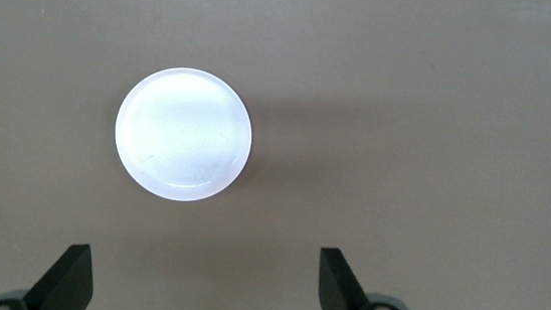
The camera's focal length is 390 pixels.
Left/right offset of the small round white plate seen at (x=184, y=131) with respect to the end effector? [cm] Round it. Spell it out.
left by six centimetres
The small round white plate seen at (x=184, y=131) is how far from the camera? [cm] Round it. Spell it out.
fifty-five centimetres
